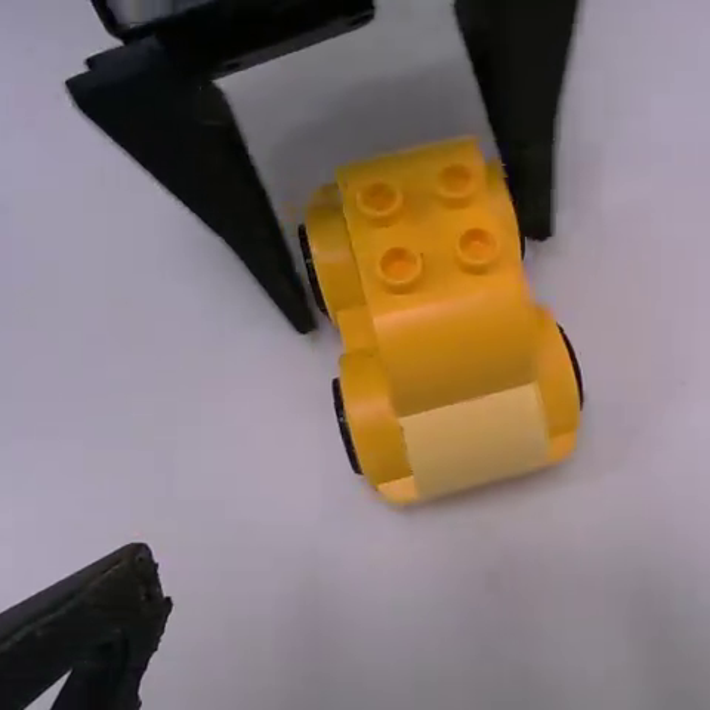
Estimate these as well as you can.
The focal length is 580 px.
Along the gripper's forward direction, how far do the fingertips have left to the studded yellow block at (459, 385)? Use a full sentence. In the pointing direction, the distance still to close between the jaws and the studded yellow block at (459, 385) is 0.038 m.
